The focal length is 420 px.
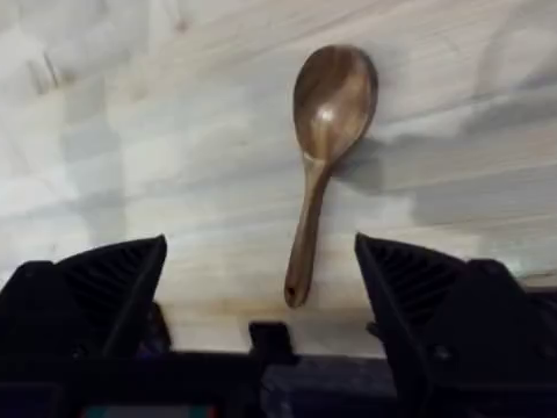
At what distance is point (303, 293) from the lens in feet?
1.442

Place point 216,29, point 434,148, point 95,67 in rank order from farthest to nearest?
point 95,67 → point 216,29 → point 434,148

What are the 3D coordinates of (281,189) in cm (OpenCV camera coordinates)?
(0.2, -1.9, 42.6)

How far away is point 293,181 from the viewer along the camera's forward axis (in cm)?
41.8

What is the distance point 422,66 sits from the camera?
1.127ft

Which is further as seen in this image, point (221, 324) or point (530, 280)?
point (221, 324)

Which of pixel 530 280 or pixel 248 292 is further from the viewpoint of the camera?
pixel 248 292

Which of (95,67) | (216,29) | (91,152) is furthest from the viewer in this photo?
(91,152)

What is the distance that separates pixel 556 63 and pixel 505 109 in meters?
0.043

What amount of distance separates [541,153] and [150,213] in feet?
1.295

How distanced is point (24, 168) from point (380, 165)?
1.590ft

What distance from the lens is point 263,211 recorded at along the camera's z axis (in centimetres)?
44.1

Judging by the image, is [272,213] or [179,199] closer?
[272,213]

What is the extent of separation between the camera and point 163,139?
466 mm

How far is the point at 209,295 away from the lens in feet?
1.654

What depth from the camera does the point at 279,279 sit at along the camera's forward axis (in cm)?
45.8

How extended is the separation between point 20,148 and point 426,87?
1.719 feet

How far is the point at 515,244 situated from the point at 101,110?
17.56 inches

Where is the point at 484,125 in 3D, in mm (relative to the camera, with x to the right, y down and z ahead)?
(160, -65, 340)

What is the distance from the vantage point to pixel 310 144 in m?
0.368

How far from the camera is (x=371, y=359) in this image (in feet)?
1.454

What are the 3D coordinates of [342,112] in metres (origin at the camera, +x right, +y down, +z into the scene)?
(0.052, -0.079, 0.347)

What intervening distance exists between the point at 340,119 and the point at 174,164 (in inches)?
8.12
